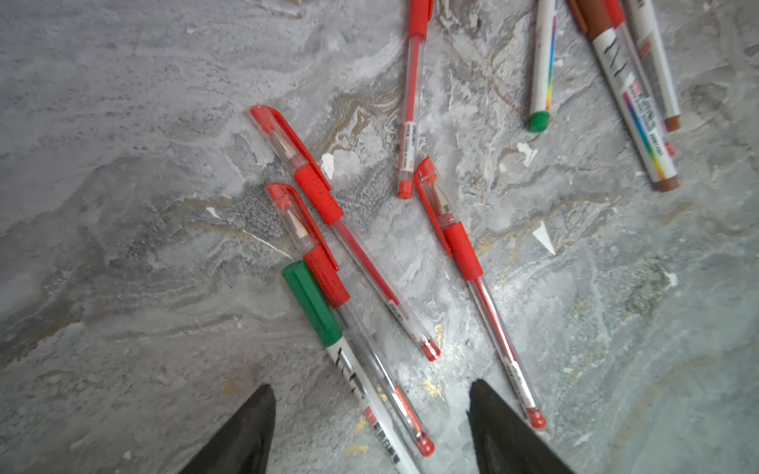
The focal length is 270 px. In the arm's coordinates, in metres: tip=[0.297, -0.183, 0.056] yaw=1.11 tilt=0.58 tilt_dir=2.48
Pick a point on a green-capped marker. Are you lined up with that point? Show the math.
Green-capped marker: at (357, 381)
Going straight down, the gripper lands at: (362, 355)
Offset right in the picture ~ -0.003 m
Offset up in the picture ~ -0.009 m
Picture right, in the arm's axes = (cos(yaw), sin(yaw)) = (cos(1.11), sin(1.11)) = (0.445, 0.896)
Picture up, in the arm's axes = (-sin(yaw), cos(yaw)) = (-0.896, 0.445)
Move = offset right * picture right + offset up * picture up = -0.003 * (0.445, 0.896) + (-0.009) * (-0.896, 0.445) = (0.007, -0.007) m
New position = tip + move = (0.297, -0.183) + (0.007, -0.007) = (0.304, -0.190) m
Distance to move = sqrt(0.007**2 + (-0.007)**2) = 0.010 m
Lined up (within 0.02 m)? 0.010 < 0.02, so yes
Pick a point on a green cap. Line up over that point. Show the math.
Green cap: at (312, 303)
Going straight down, the gripper lands at: (362, 355)
Offset right in the picture ~ -0.025 m
Offset up in the picture ~ 0.026 m
Picture right, in the arm's axes = (cos(yaw), sin(yaw)) = (cos(1.11), sin(1.11)) = (0.445, 0.896)
Picture up, in the arm's axes = (-sin(yaw), cos(yaw)) = (-0.896, 0.445)
Move = offset right * picture right + offset up * picture up = -0.025 * (0.445, 0.896) + 0.026 * (-0.896, 0.445) = (-0.034, -0.011) m
New position = tip + move = (0.297, -0.183) + (-0.034, -0.011) = (0.263, -0.194) m
Distance to move = sqrt((-0.034)**2 + (-0.011)**2) = 0.036 m
Already lined up (within 0.02 m)? 0.036 >= 0.02, so no
